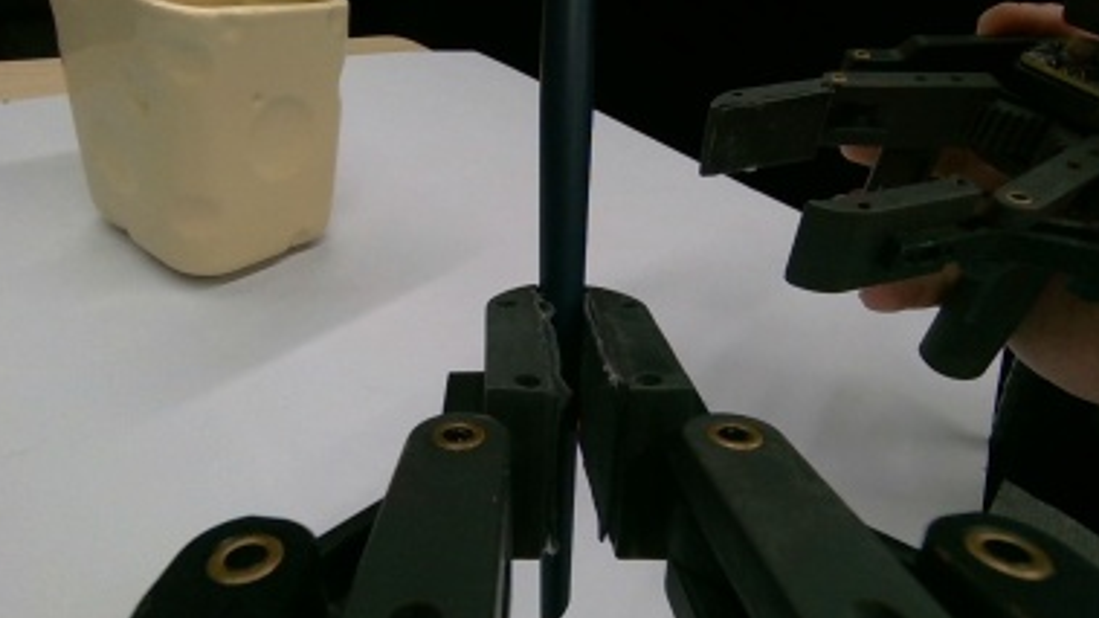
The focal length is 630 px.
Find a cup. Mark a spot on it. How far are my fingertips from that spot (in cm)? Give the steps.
Where the fingertips would meet: pixel (549, 315), depth ≈ 10.8 cm
Cup: pixel (204, 73), depth ≈ 20.5 cm
Ahead = object depth - fingertip depth = 20.5 - 10.8 = 9.7 cm
Right of the fingertips ≈ -10.9 cm
Down from the fingertips ≈ -8.4 cm
Total distance = √(ahead² + right² + down²) = √(9.7² + (-10.9)² + (-8.4)²) = 16.8 cm
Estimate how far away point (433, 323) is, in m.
0.28
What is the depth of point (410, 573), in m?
0.05
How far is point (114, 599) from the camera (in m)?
0.16
